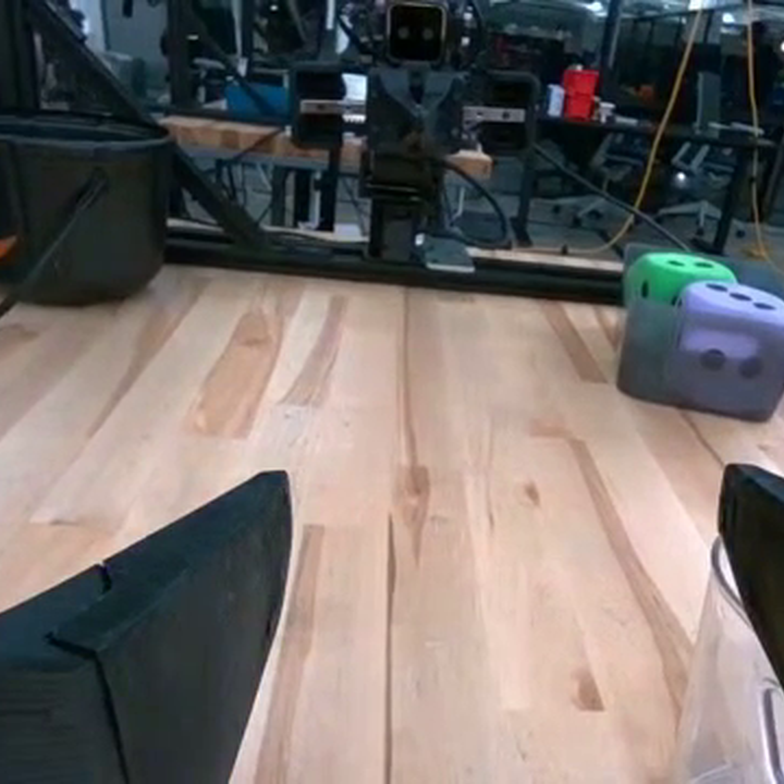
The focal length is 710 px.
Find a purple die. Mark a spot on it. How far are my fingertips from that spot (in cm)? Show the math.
Where the fingertips would meet: at (523, 505), depth ≈ 10.9 cm
Purple die: at (732, 360), depth ≈ 52.9 cm
Ahead = object depth - fingertip depth = 52.9 - 10.9 = 42.0 cm
Right of the fingertips ≈ 19.7 cm
Down from the fingertips ≈ -3.7 cm
Total distance = √(ahead² + right² + down²) = √(42.0² + 19.7² + (-3.7)²) = 46.5 cm
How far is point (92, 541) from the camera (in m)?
0.341
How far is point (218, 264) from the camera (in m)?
0.724
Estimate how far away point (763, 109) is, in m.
4.347
